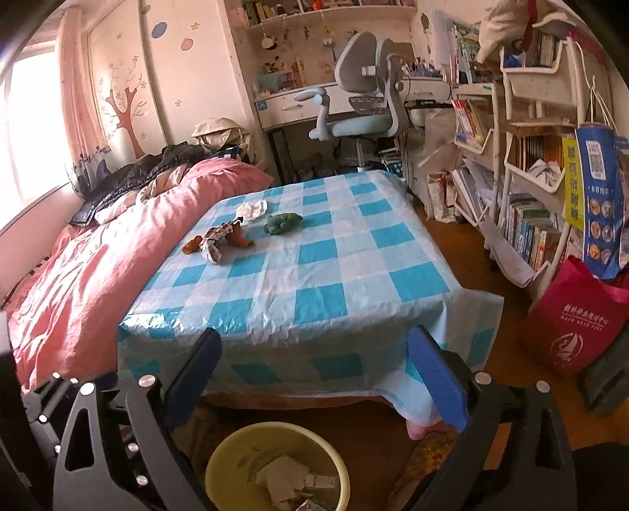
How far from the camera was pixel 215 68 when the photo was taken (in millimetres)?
1024

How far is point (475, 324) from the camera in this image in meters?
0.24

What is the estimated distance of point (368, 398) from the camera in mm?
364

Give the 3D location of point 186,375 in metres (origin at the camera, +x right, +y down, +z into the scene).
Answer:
(-0.047, 0.040, 0.072)

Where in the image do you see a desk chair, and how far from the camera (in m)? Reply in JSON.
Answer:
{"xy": [362, 110], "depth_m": 0.876}

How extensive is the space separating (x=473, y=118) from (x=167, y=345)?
3.851 ft

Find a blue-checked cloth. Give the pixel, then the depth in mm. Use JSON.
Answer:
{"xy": [315, 256], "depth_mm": 345}

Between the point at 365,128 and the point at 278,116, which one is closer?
the point at 365,128

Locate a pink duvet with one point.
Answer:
[98,267]

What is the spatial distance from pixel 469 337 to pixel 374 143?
5.947ft

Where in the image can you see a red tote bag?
[574, 322]

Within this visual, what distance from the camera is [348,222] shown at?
0.41 meters

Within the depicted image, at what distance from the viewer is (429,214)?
1.18 meters

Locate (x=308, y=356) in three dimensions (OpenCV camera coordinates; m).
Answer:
(-0.006, 0.105, 0.262)

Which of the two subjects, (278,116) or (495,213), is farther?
(278,116)

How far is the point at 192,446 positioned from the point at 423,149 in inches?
55.41

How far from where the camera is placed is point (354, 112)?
4.081ft

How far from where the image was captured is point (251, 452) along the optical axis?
1.074 ft

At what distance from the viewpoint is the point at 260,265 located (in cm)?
36.0

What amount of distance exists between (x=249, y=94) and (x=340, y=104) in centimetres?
54.8

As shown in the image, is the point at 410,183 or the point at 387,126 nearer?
the point at 387,126
